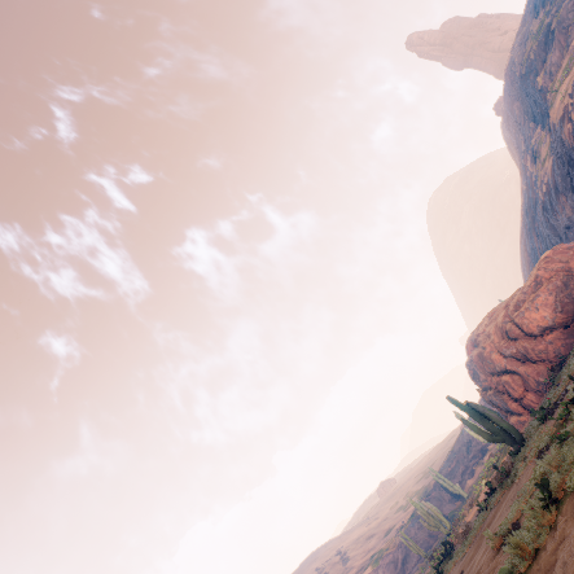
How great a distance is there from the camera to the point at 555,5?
50159 millimetres

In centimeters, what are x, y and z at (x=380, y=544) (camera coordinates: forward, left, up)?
(6375, -1290, -3629)

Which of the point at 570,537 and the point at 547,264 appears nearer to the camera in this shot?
the point at 570,537

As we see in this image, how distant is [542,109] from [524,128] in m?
9.30

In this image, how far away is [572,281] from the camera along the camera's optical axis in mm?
22516

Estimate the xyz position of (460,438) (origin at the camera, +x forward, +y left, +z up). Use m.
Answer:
(66.35, -25.55, -22.09)

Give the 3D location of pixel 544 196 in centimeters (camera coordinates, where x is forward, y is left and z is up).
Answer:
(4913, -2922, 1078)

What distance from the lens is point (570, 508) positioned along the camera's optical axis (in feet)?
20.7

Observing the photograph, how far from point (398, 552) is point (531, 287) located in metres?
45.6

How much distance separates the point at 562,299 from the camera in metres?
22.7

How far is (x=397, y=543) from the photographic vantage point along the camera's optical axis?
189 ft

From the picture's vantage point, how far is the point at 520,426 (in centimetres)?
2539

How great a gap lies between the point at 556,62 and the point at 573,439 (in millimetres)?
54739

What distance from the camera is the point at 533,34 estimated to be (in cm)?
5753

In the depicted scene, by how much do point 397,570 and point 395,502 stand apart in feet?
84.6

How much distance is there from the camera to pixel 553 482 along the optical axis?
7545mm

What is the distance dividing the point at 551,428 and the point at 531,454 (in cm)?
88

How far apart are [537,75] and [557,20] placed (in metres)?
7.48

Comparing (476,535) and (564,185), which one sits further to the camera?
(564,185)

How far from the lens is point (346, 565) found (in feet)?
219

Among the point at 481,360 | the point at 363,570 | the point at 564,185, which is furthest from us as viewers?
the point at 363,570

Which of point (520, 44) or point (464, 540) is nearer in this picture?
point (464, 540)

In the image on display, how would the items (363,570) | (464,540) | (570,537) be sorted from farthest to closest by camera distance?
1. (363,570)
2. (464,540)
3. (570,537)
